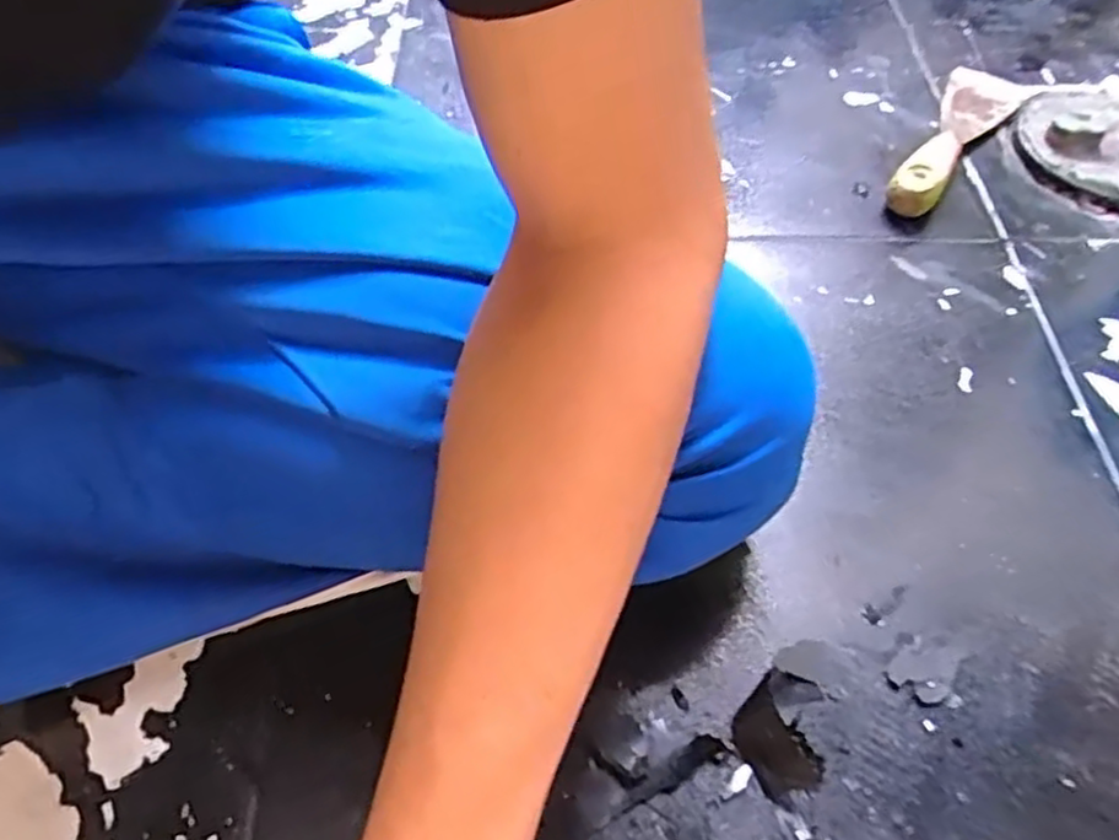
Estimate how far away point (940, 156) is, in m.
0.579
